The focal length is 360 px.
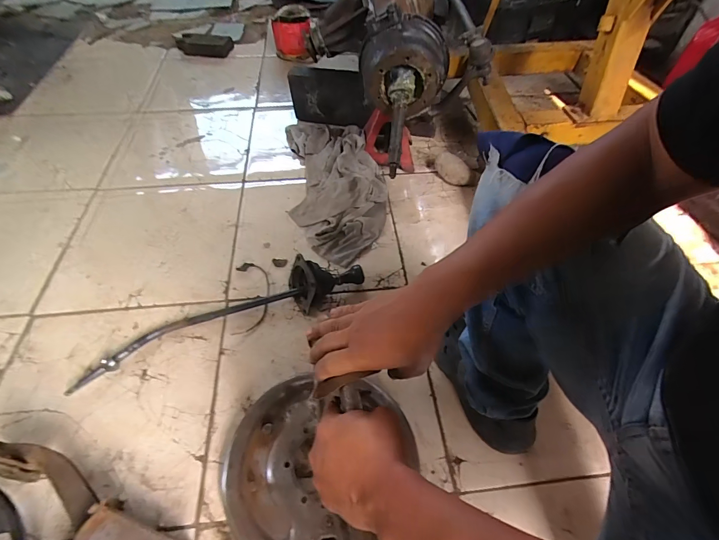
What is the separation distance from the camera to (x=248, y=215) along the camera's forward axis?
931mm

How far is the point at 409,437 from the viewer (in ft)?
2.022

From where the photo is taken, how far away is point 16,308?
2.382 ft

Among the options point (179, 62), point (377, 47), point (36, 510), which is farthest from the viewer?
point (179, 62)

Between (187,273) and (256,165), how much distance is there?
1.284ft

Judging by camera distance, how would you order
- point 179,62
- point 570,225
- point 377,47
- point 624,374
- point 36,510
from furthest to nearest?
point 179,62 → point 377,47 → point 36,510 → point 624,374 → point 570,225

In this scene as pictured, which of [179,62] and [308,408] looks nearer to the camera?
[308,408]

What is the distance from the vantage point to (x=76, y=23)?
141.9 centimetres

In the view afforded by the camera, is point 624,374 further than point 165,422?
No

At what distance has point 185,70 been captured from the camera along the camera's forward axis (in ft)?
4.304

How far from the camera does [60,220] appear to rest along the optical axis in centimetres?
86.7

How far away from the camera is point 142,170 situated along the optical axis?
3.233ft

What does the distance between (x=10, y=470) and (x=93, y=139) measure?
93.5cm

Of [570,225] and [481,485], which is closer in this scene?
[570,225]

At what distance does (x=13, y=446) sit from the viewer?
1.679 feet

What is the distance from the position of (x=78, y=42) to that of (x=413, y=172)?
4.460 feet

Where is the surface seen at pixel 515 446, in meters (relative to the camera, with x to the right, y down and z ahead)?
(0.252, 0.284, 0.583)

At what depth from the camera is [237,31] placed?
4.803 ft

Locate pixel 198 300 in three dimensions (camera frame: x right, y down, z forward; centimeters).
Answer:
(-34.6, 6.6, 77.1)

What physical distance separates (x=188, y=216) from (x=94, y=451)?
53.5 centimetres

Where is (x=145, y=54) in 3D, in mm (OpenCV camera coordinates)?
(-805, -810, 1358)

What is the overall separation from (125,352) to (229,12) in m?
1.625

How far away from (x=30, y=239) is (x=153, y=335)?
17.04 inches
